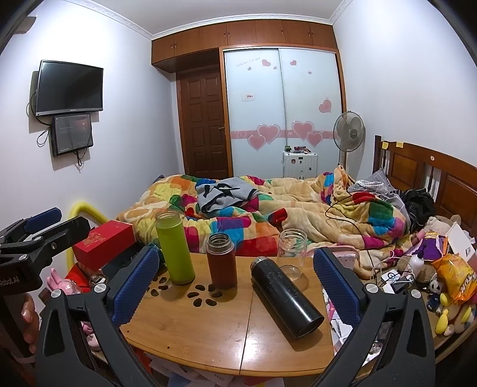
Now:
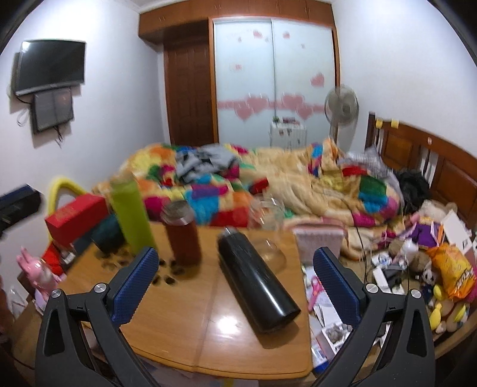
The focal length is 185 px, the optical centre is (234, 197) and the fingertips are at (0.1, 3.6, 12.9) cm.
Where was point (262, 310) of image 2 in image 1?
[293, 320]
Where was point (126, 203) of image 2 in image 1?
[171, 236]
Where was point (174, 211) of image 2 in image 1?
[217, 242]
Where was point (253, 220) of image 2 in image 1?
[281, 249]
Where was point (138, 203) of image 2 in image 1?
[182, 236]
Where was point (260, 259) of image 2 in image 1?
[288, 280]
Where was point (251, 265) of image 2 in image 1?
[282, 284]
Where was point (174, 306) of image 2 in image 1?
[216, 322]
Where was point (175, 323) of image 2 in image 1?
[219, 336]
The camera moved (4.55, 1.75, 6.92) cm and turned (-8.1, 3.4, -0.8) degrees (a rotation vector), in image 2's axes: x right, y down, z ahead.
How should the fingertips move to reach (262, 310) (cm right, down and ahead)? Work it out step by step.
Match in image 1: (293, 320)
Lens distortion: too large to triangulate
Estimated depth ~ 21.4 cm
Right of the camera ~ 3.8 cm
Down from the camera ~ 15.3 cm
From the fingertips = (right, down, depth) - fingertips = (3.8, 15.3, 21.4) - (0.1, 3.6, 12.9) = (3.7, 11.7, 8.5) cm
Between the fingers? no
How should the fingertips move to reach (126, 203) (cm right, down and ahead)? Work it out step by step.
Match in image 1: (171, 236)
Lens distortion: too large to triangulate
Estimated depth ~ 29.7 cm
Right of the camera ~ -19.7 cm
Down from the camera ~ 1.1 cm
From the fingertips = (right, down, depth) - fingertips = (-19.7, 1.1, 29.7) - (0.1, 3.6, 12.9) = (-19.8, -2.5, 16.8) cm
Between the fingers? no
